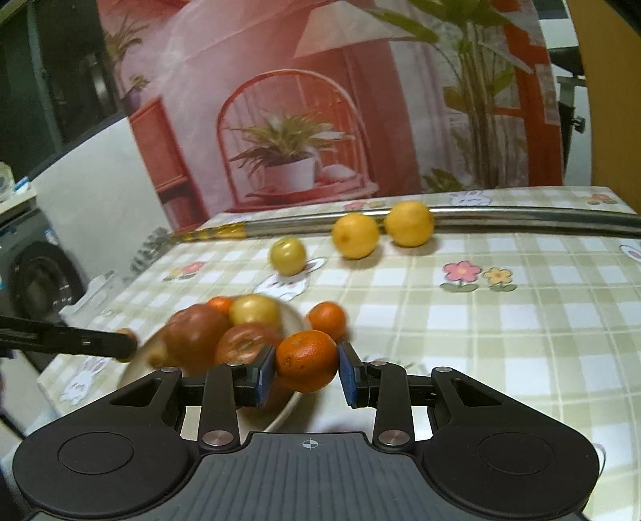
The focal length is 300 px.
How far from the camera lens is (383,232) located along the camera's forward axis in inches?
15.90

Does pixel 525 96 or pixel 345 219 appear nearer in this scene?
pixel 345 219

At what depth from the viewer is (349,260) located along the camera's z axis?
1.218 ft

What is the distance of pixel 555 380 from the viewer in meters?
0.151

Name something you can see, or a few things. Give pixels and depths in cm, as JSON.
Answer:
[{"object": "small orange", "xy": [327, 318], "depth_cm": 24.9}]

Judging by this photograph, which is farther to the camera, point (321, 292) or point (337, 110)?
point (337, 110)

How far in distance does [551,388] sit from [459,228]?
0.253m

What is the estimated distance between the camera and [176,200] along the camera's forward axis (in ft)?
3.103

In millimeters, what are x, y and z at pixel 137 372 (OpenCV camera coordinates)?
(-174, 93, 259)

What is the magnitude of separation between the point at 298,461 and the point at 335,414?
16.2 centimetres

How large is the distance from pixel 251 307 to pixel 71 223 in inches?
61.43

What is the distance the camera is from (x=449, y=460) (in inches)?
1.80

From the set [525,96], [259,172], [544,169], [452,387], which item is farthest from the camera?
[259,172]

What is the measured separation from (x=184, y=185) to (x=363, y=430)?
0.944 metres

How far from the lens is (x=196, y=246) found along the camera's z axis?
1.913ft

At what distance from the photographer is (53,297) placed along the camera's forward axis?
111.3cm

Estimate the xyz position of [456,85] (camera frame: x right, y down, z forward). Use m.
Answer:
(0.332, -0.438, 0.505)

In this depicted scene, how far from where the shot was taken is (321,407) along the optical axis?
0.208 metres
